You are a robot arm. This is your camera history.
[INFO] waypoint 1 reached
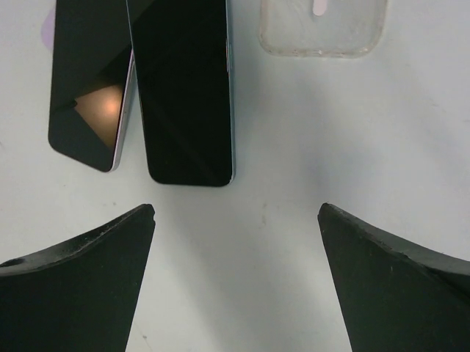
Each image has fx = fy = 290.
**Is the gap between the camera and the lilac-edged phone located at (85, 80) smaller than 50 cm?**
Yes.

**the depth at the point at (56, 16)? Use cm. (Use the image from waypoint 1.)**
Roughly 21.7 cm.

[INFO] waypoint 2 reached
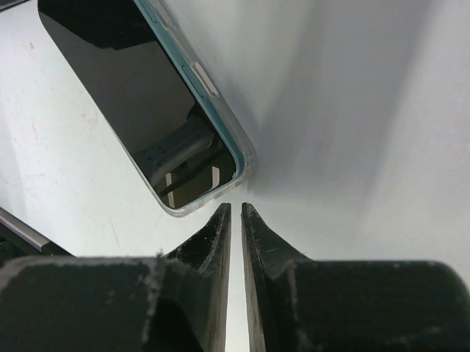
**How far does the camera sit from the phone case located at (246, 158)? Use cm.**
Roughly 14.5 cm.

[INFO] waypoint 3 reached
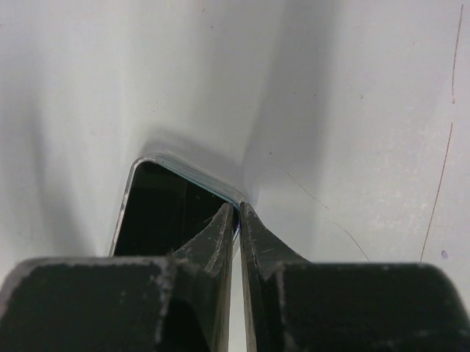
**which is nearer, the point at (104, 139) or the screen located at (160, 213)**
The screen located at (160, 213).

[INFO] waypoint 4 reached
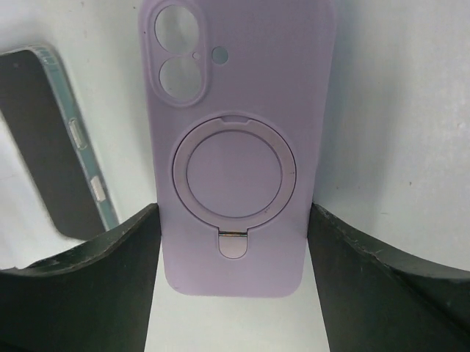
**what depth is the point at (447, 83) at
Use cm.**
Roughly 10.6 cm.

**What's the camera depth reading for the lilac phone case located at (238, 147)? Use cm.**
Roughly 12.8 cm.

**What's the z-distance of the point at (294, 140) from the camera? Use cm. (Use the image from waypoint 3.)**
Roughly 14.6 cm.

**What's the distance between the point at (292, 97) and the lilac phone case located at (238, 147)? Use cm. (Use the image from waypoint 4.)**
Roughly 3.1 cm.

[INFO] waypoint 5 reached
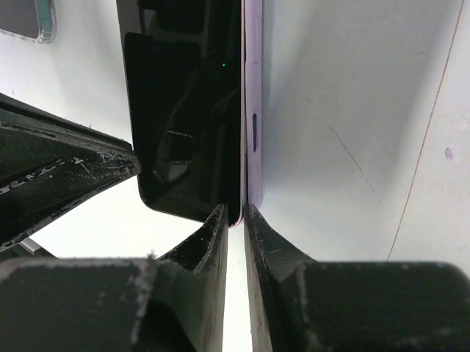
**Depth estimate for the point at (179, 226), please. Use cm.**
Roughly 20.5 cm.

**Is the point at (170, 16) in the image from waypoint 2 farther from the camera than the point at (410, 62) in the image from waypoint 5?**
Yes.

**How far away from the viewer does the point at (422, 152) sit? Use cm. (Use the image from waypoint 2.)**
Roughly 11.0 cm.

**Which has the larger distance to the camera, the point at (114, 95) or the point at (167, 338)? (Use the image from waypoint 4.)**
The point at (167, 338).

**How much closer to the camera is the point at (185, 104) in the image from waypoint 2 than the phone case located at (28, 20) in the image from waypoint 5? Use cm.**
5.8 cm.

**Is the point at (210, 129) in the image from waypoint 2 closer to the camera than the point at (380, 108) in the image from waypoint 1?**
Yes.

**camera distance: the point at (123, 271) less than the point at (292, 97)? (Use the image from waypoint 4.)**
Yes.

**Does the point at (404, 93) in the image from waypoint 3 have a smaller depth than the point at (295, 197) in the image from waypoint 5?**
Yes.

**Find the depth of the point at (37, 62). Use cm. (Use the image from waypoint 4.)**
Roughly 17.3 cm.

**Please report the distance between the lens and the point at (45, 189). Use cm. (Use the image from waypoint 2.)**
Roughly 28.0 cm.

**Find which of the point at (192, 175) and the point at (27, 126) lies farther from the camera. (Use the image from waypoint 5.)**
The point at (192, 175).

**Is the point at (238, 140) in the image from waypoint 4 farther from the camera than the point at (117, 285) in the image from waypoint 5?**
Yes.

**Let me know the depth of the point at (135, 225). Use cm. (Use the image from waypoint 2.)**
Roughly 22.2 cm.

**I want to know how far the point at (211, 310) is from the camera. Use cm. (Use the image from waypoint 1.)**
Roughly 23.7 cm.

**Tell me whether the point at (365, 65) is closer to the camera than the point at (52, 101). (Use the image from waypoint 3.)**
Yes.

